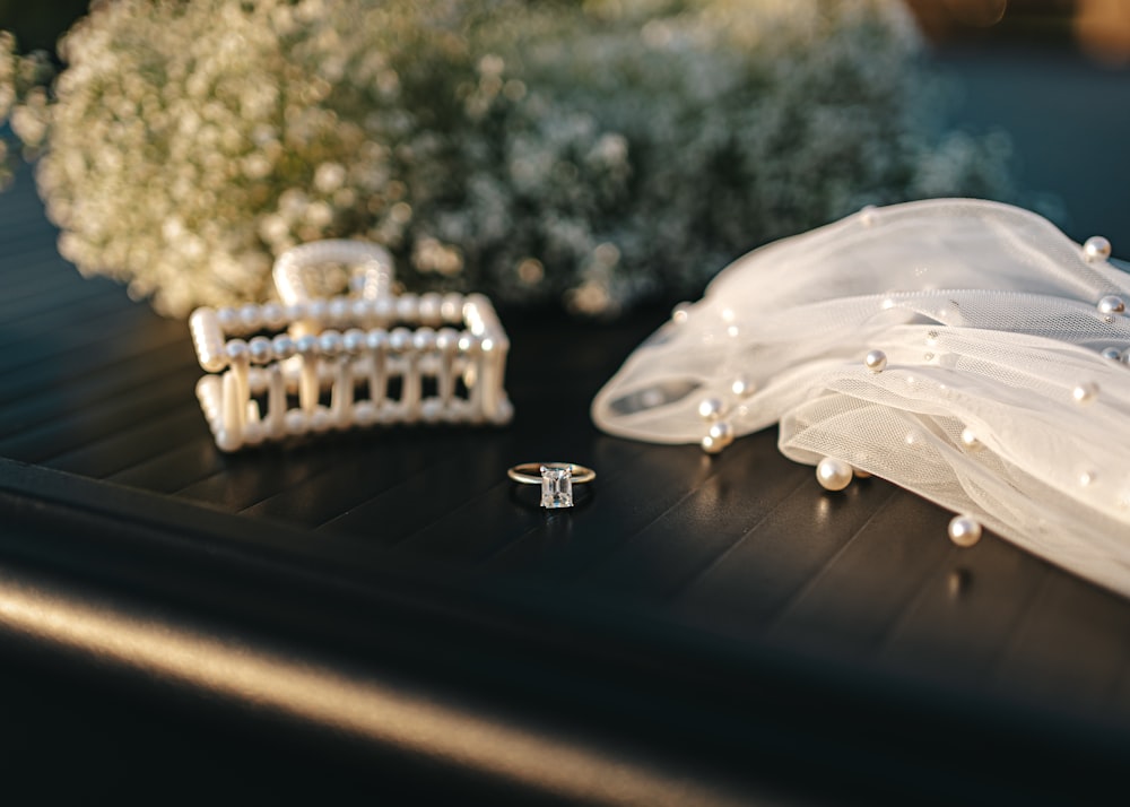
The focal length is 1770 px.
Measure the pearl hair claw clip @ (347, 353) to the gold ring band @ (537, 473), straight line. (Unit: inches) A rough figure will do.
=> Around 2 inches
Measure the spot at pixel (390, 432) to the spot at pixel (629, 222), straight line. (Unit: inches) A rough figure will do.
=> Around 6 inches
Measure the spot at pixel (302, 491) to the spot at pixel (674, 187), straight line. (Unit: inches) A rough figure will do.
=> Around 9 inches
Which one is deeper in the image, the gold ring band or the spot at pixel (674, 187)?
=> The spot at pixel (674, 187)
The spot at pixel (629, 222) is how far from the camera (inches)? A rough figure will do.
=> Around 23 inches
